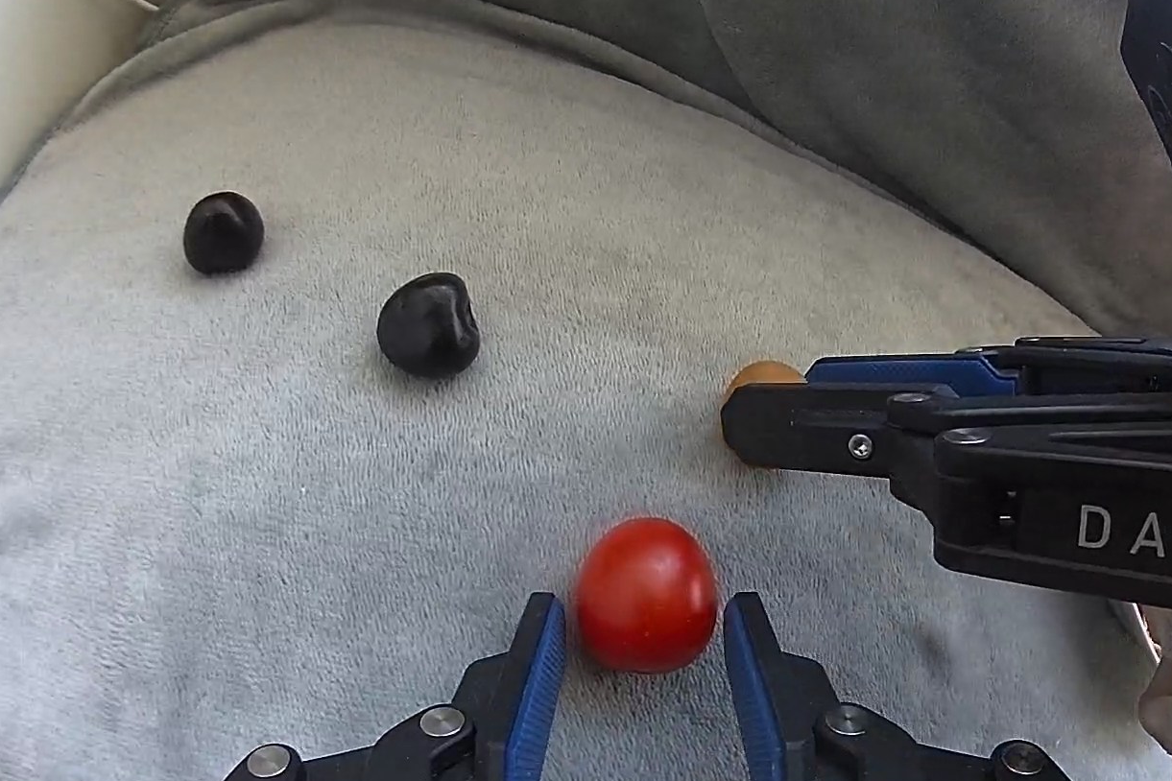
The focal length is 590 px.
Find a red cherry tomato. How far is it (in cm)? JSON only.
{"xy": [643, 601], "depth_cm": 10.3}
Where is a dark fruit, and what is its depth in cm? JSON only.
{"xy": [429, 332], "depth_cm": 13.7}
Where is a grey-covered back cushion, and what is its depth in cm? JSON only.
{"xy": [898, 3], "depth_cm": 15.8}
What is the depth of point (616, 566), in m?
0.11
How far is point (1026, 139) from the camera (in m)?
0.19
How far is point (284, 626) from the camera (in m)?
0.11
